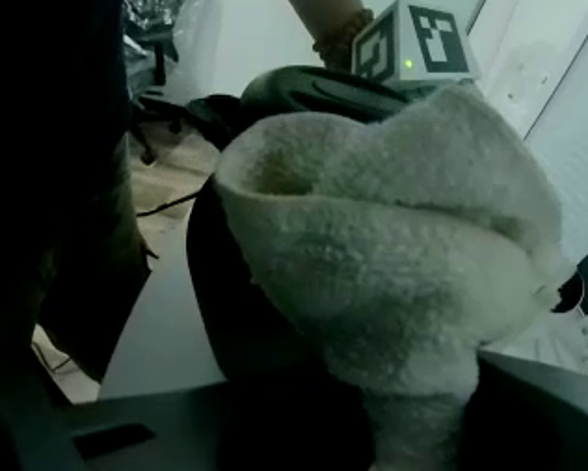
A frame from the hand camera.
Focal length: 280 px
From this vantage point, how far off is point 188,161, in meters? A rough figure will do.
roughly 1.76 meters
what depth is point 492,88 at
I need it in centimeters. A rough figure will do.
roughly 134 centimeters
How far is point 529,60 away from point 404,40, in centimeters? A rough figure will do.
roughly 182 centimeters
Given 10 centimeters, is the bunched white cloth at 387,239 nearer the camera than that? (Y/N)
Y
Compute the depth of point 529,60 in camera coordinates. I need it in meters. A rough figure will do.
roughly 1.07 meters
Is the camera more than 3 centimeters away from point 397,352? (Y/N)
Y
